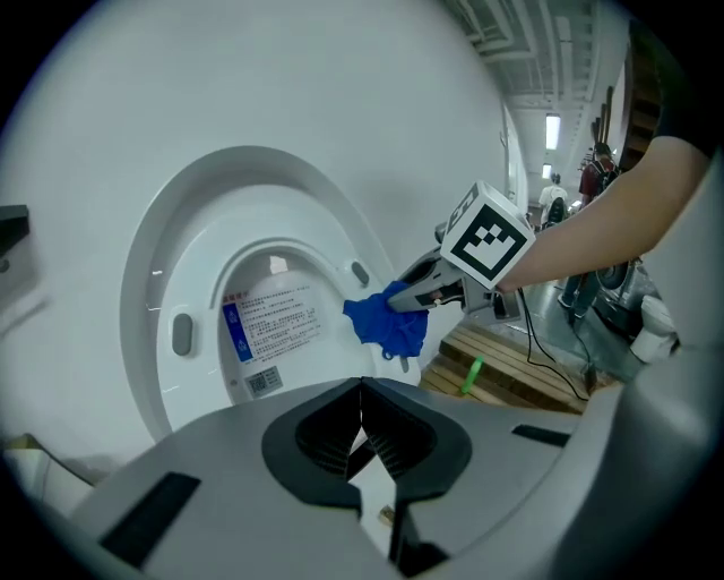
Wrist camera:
Operator: Is the gap between the camera and point [274, 291] smaller than 50cm? Yes or no?
Robot: yes
Operator: depth of the blue-and-white printed label at [268, 323]
Robot: About 22.5cm.
Operator: Next: point [316, 257] or point [427, 349], which is closer to the camera?
Robot: Point [316, 257] is closest.
